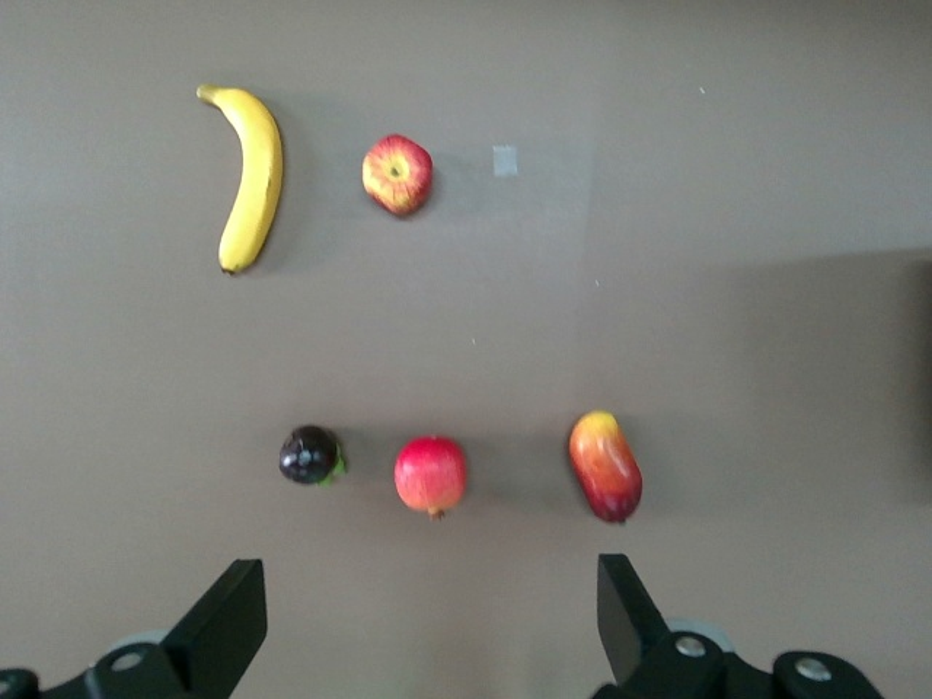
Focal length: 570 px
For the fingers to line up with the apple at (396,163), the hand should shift 6.0 centimeters to the left.
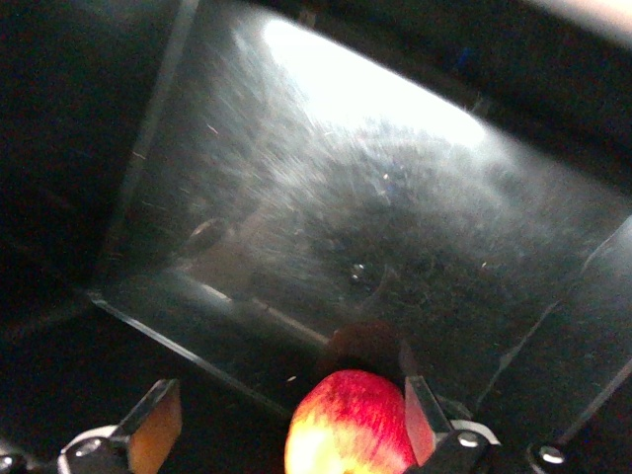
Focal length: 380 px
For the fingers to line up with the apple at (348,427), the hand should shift 2.4 centimeters to the right.
